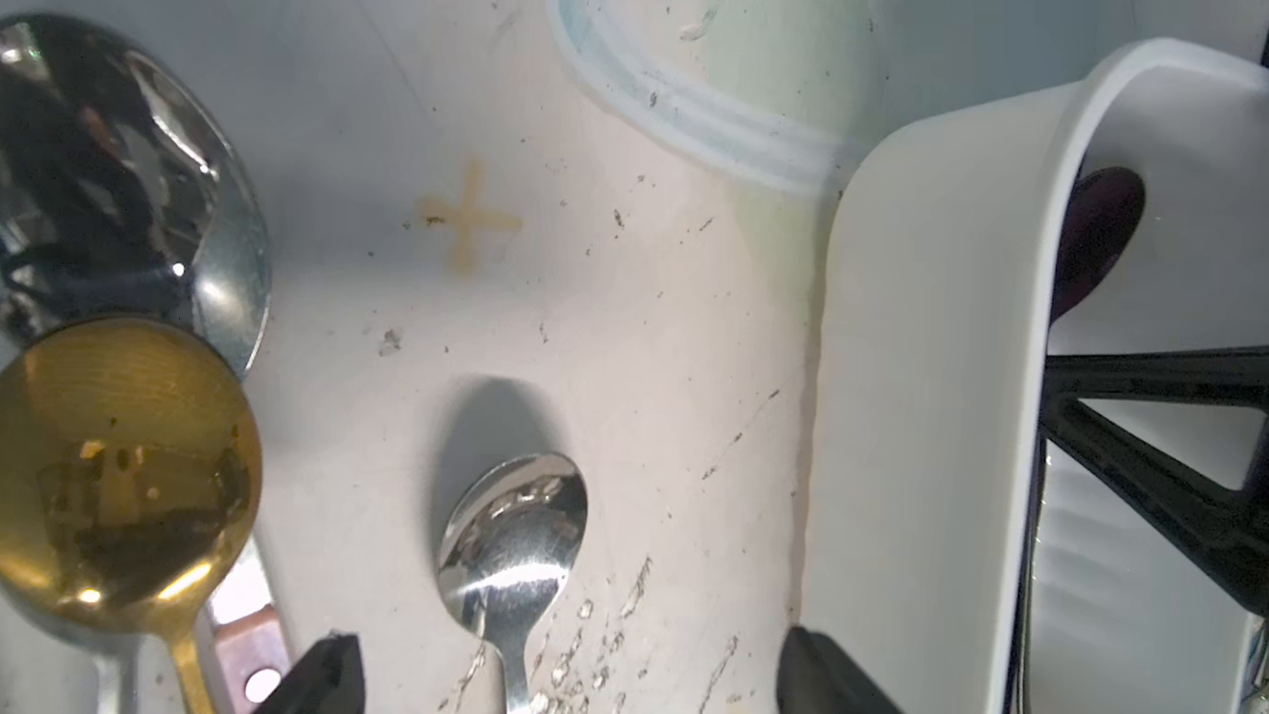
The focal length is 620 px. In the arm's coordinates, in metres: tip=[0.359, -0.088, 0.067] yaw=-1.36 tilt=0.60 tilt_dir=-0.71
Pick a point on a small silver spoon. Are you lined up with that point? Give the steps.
Small silver spoon: at (514, 545)
Going straight down, the gripper lands at: (493, 527)
Offset right in the image ≈ 0.004 m
Offset up in the image ≈ -0.004 m
Image right, in the arm's axes = (cos(yaw), sin(yaw)) = (cos(-1.36), sin(-1.36)) = (0.209, -0.978)
Image up, in the arm's axes = (-sin(yaw), cos(yaw)) = (0.978, 0.209)
Move = offset right × image right + offset up × image up = 0.004 × (0.209, -0.978) + (-0.004) × (0.978, 0.209) = (-0.003, -0.005) m
Goal = tip + move = (0.359, -0.088) + (-0.003, -0.005) = (0.356, -0.093) m
Length of the move = √((-0.003)² + (-0.005)²) = 0.006 m
Lined up (within 0.02 m)? 0.006 < 0.02, so yes
